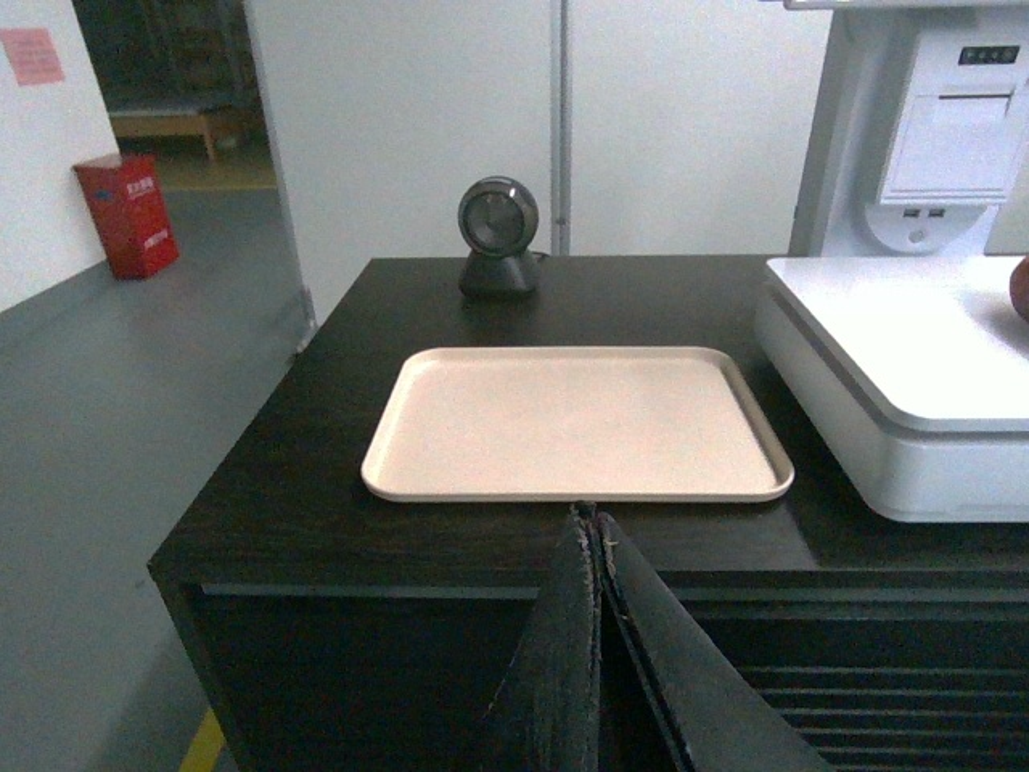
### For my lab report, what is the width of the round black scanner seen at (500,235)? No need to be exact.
8 cm.

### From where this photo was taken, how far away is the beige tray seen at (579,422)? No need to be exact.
53 cm.

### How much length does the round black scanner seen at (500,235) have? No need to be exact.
13 cm.

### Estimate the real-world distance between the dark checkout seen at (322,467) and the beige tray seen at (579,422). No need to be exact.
20 cm.

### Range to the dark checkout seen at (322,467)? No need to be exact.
48 cm.

